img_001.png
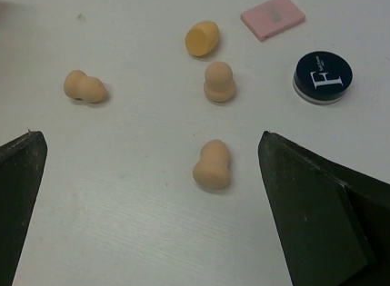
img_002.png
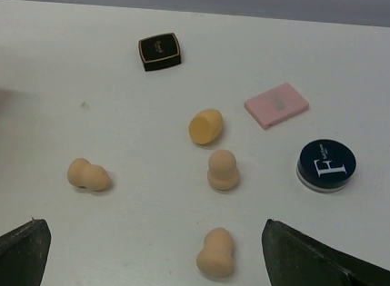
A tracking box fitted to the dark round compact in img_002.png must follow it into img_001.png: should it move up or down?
up
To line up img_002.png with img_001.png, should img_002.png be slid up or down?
up
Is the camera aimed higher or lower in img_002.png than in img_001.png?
higher
